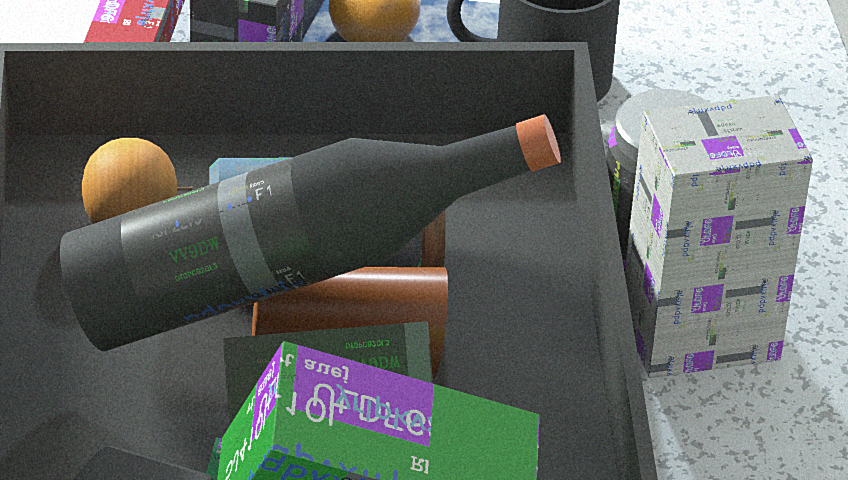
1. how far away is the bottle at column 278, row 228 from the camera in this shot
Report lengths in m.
1.79
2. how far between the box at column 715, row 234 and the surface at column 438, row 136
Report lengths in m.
0.30
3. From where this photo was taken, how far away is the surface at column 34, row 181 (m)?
2.03
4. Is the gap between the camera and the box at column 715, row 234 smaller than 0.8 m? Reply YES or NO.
NO.
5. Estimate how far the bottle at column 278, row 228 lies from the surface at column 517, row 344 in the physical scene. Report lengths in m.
0.22
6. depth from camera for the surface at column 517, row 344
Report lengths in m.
1.93
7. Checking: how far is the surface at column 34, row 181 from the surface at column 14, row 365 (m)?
0.18
